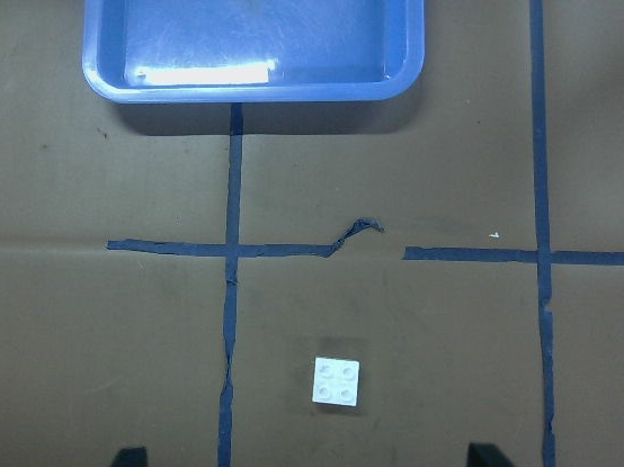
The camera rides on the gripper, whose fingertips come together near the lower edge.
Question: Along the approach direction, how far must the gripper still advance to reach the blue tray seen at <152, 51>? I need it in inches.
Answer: 12.0 in

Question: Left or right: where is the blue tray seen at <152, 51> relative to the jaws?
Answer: Left

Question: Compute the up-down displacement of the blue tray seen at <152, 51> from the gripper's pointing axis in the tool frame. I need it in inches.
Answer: Up by 8.3 in

